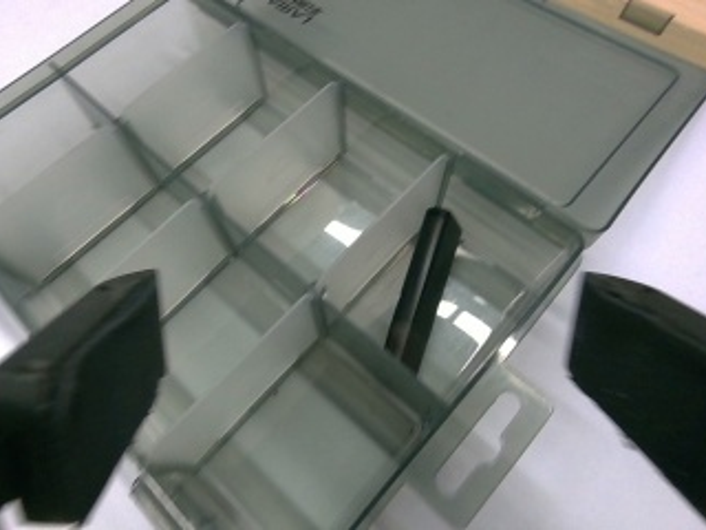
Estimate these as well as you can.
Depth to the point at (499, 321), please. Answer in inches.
6.8 in
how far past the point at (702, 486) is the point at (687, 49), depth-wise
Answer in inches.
5.8 in
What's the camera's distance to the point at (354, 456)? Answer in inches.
6.1 in
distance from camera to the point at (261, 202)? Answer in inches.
7.0 in
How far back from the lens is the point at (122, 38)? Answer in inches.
7.5 in
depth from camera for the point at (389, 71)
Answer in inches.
8.3 in
